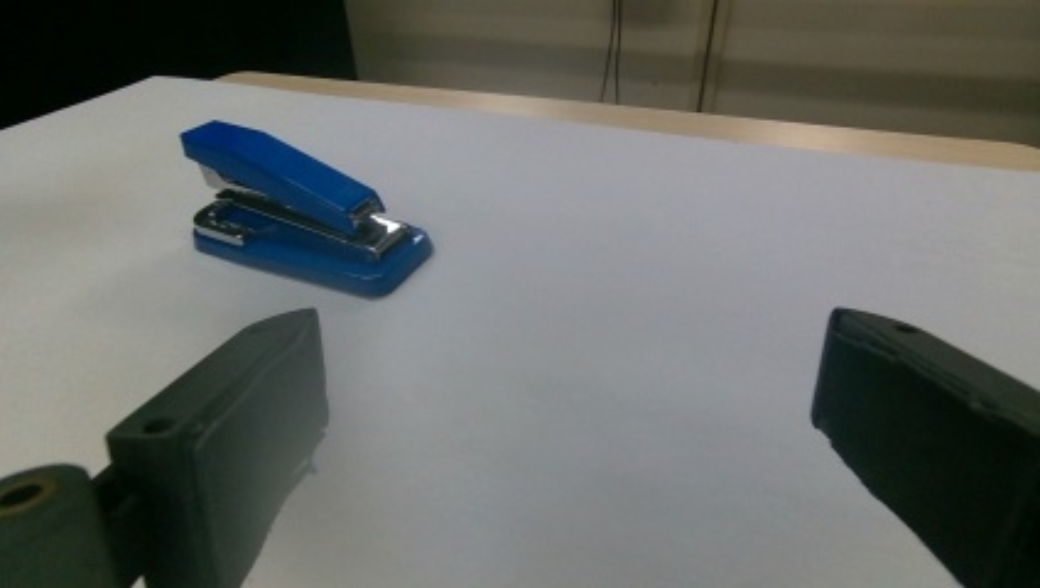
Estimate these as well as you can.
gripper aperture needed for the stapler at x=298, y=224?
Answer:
5.8 centimeters.
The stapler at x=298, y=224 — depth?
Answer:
26.1 centimeters.
